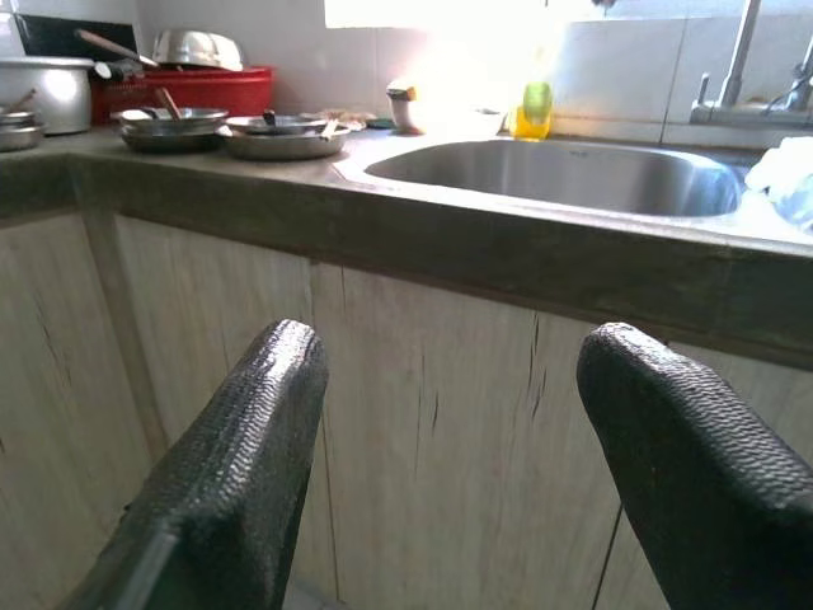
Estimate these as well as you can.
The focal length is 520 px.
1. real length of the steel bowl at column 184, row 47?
Around 16.5 cm, longest side.
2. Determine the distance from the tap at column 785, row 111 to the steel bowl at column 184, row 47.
101.4 cm or so.
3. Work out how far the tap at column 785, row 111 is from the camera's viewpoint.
Maybe 68.9 cm.
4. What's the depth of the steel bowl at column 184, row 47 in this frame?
99.6 cm from the camera.
